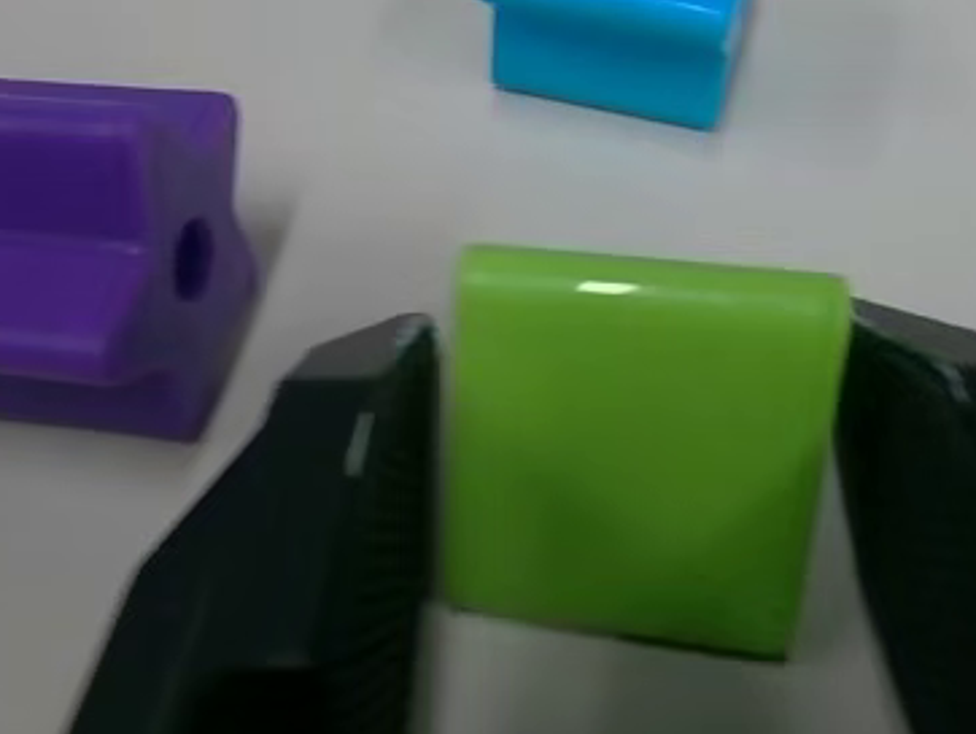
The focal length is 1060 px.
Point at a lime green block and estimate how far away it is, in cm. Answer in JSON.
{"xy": [648, 446], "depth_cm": 8.1}
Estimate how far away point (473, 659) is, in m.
0.086
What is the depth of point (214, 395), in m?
0.103
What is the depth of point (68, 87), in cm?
9.2
